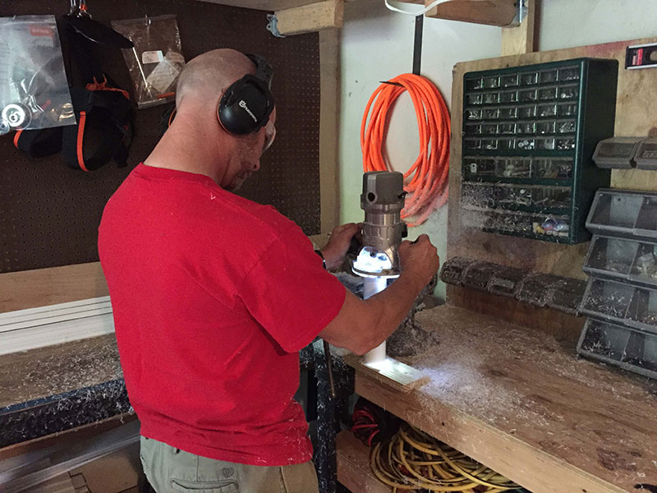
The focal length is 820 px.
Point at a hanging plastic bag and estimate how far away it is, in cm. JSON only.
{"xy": [153, 57], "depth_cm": 245.2}
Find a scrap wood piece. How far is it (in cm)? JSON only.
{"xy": [390, 372], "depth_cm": 208.9}
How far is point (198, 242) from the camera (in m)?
1.63
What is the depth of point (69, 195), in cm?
236.8
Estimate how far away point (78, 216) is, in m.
2.39
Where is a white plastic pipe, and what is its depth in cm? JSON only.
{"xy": [367, 293], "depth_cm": 208.9}
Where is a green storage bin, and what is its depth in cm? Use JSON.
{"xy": [536, 147], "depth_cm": 213.7}
